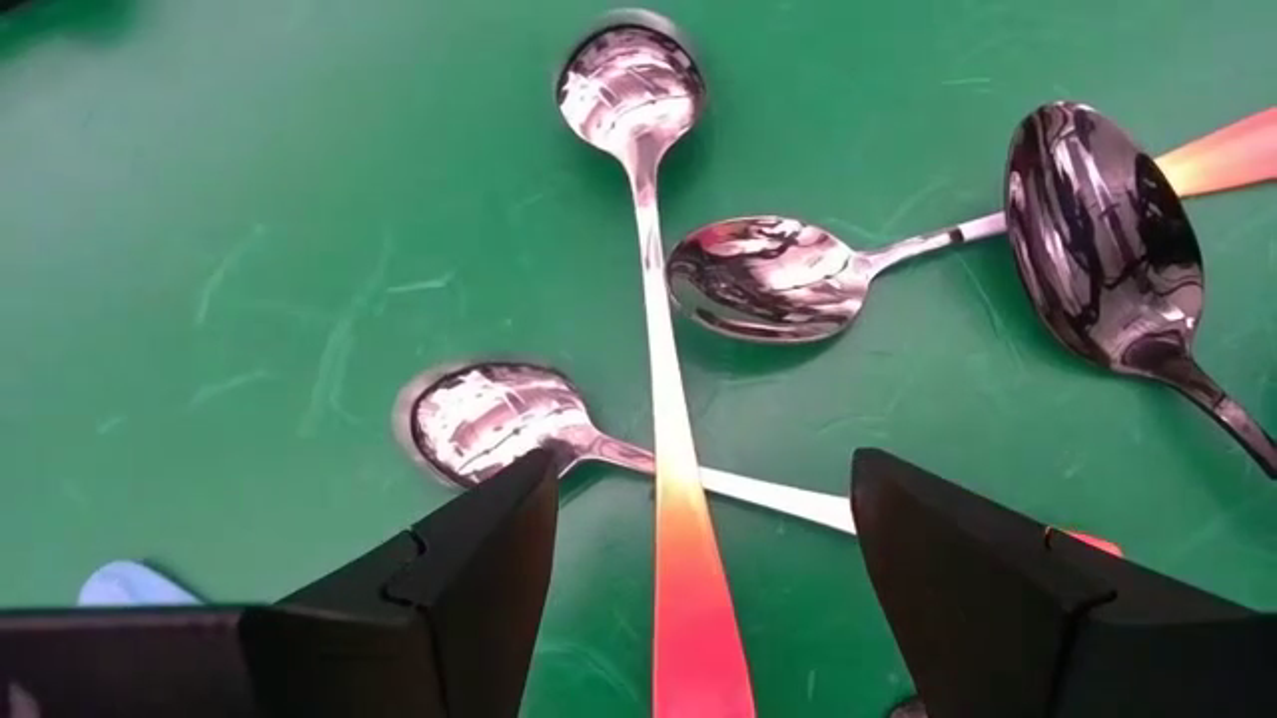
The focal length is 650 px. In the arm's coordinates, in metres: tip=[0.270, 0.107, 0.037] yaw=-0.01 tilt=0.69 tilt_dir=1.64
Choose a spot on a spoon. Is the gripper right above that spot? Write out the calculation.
Spoon: pixel (1102, 236)
Going straight down, the gripper lands at: (702, 499)
Error right in the picture ≈ 0.087 m
Error up in the picture ≈ 0.053 m
Picture right, in the arm's axes = (cos(yaw), sin(yaw)) = (cos(-0.01), sin(-0.01)) = (1.000, -0.010)
Picture up, in the arm's axes = (-sin(yaw), cos(yaw)) = (0.010, 1.000)
Move = error right · picture right + error up · picture up = 0.087 · (1.000, -0.010) + 0.053 · (0.010, 1.000) = (0.088, 0.052) m
Goal = tip + move = (0.270, 0.107) + (0.088, 0.052) = (0.358, 0.159) m
Length of the move = √(0.088² + 0.052²) = 0.102 m
Lined up (within 0.02 m)? 0.102 ≥ 0.02, so no
